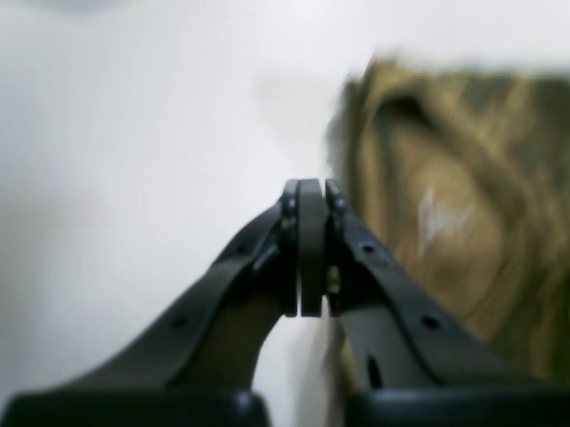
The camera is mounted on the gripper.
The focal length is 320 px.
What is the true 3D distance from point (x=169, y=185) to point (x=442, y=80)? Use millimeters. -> 196 mm.
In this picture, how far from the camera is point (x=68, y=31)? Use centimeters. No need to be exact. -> 22 cm.
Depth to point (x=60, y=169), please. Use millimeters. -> 195 mm.
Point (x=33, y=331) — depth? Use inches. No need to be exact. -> 7 in.
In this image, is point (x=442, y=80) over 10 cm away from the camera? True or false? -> True.
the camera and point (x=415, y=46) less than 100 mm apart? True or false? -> False.
